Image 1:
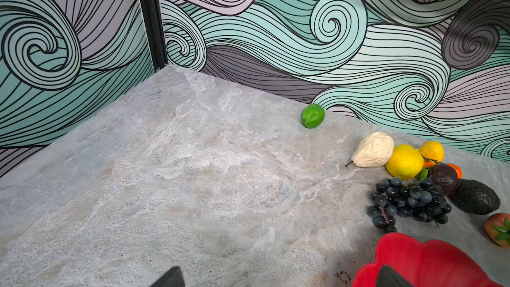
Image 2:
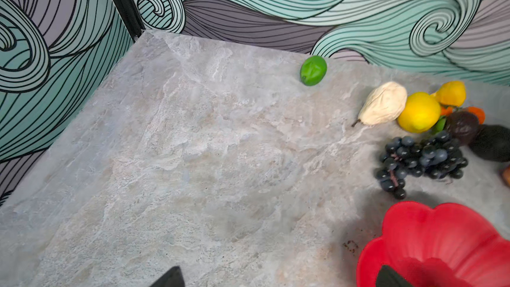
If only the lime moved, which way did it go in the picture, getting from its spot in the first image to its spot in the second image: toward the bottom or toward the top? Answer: toward the top
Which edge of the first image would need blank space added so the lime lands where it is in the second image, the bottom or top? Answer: bottom
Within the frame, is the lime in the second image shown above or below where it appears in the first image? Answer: above
